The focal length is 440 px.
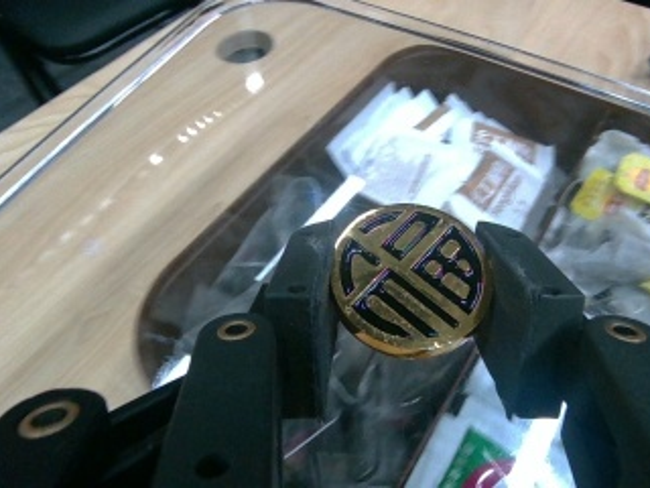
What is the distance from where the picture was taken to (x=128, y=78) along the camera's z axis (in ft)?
1.236

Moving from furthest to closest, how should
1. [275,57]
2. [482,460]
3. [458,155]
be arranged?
1. [275,57]
2. [458,155]
3. [482,460]

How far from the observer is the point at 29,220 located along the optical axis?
301 mm

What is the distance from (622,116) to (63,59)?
80.5 cm

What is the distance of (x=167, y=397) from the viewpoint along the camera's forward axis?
2.77 inches

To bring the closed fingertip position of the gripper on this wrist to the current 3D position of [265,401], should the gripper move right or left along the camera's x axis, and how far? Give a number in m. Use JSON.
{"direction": "left", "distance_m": 0.028}

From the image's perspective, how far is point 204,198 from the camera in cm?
29.9

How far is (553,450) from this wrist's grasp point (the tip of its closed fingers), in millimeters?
96

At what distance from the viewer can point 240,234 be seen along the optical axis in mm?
212

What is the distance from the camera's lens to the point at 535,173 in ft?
0.827

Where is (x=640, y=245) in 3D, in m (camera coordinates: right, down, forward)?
(0.139, 0.000, 0.181)

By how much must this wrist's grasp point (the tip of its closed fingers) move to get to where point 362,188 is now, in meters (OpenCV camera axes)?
(0.001, -0.038, 0.134)

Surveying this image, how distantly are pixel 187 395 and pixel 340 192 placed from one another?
17.6 cm

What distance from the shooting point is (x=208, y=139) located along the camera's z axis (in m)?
0.329

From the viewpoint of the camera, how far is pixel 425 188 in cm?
23.7

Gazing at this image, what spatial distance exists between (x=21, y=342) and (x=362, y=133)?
22.4 cm

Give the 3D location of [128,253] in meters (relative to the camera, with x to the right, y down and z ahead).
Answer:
(-0.120, 0.006, 0.280)

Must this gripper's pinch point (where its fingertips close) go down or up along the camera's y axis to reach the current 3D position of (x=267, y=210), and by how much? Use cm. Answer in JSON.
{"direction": "up", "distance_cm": 2.3}

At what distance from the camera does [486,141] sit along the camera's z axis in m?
0.258

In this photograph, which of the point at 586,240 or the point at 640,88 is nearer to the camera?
the point at 586,240

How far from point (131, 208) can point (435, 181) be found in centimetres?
19.8

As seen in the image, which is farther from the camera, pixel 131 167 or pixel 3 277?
pixel 131 167

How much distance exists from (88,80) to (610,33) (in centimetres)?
44.6

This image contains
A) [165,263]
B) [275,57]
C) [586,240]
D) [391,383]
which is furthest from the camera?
[275,57]

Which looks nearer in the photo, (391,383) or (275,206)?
(391,383)

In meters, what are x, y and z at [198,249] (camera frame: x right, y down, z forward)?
(-0.056, 0.002, 0.200)

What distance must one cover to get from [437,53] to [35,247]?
279 millimetres
